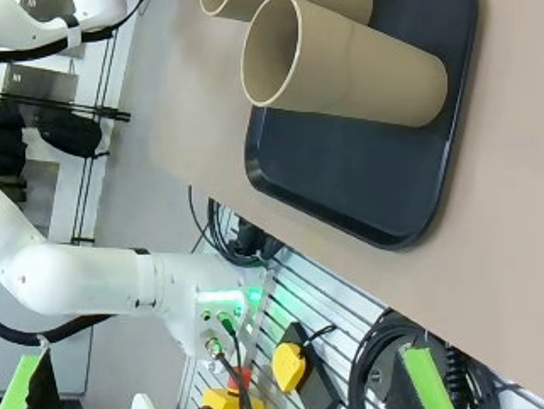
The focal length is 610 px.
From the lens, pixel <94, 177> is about 425.2 centimeters away.
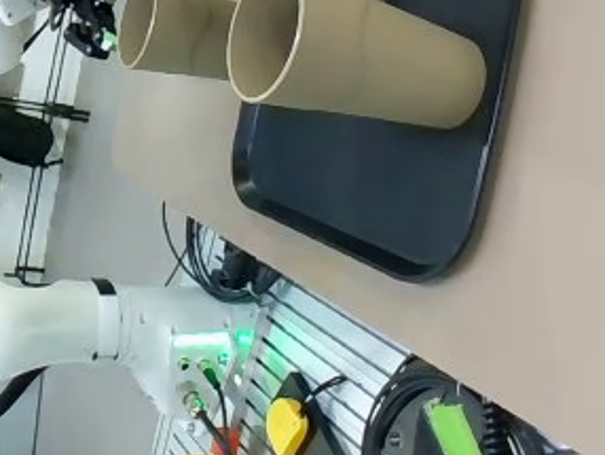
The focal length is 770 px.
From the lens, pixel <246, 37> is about 47.9 centimeters away.
